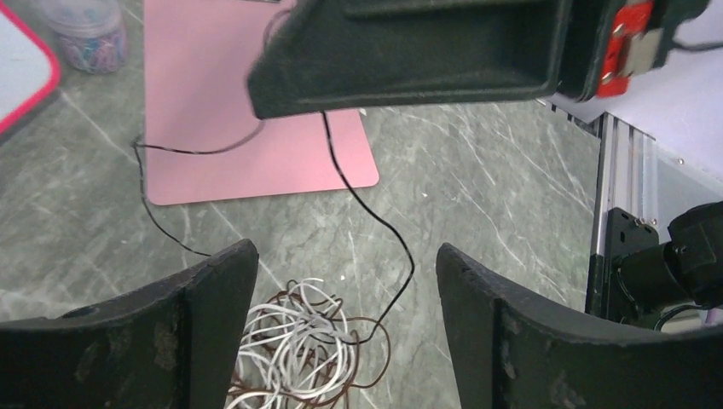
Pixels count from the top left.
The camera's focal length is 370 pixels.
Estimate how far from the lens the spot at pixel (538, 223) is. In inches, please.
17.0in from the camera.
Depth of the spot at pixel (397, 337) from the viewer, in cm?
About 32.2cm from the camera.
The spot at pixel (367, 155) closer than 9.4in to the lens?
No
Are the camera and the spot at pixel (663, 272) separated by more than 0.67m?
No
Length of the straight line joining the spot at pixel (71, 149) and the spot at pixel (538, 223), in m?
Estimated: 0.479m.
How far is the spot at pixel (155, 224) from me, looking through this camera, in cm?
The camera is 30.7cm from the spot at pixel (155, 224).
